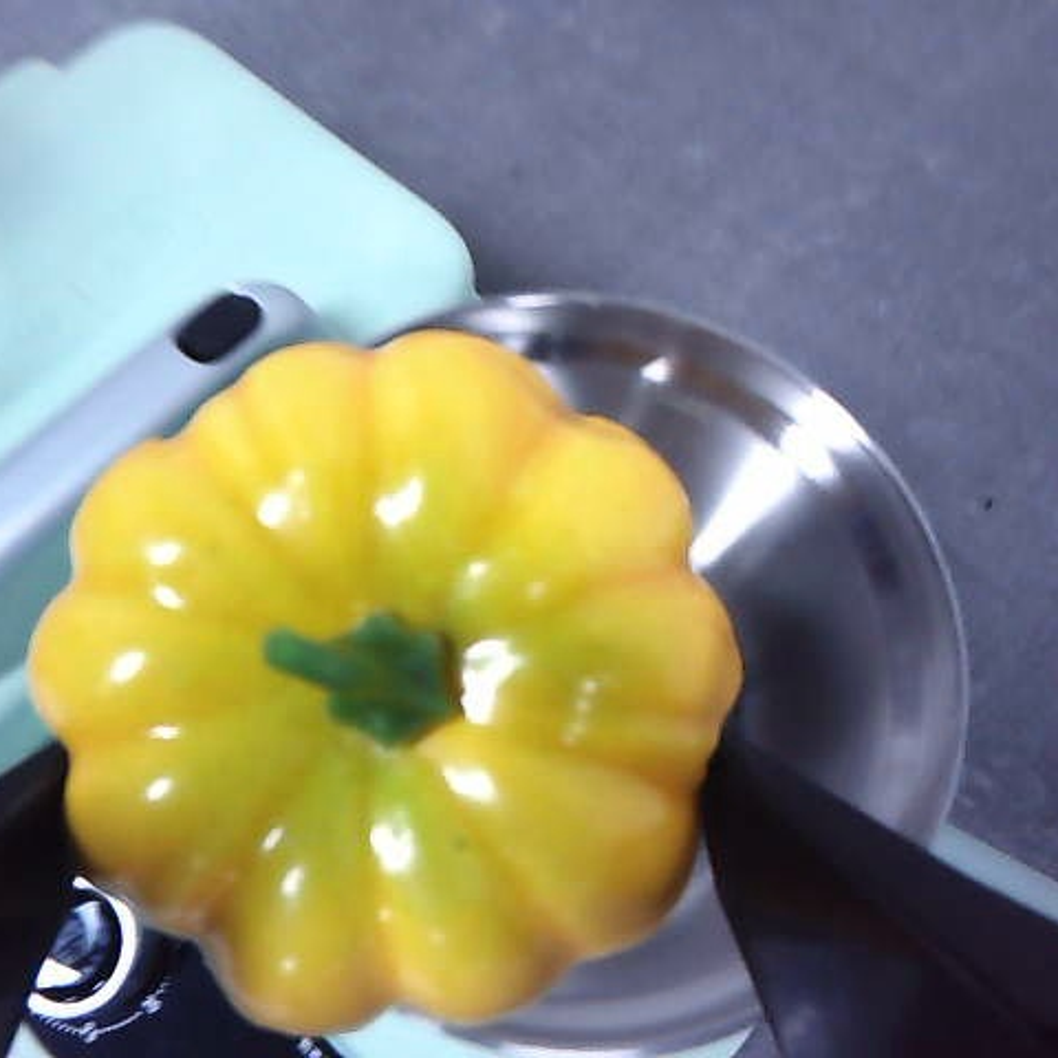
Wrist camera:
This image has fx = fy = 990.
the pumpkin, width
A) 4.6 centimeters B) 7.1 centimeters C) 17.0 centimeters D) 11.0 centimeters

B) 7.1 centimeters

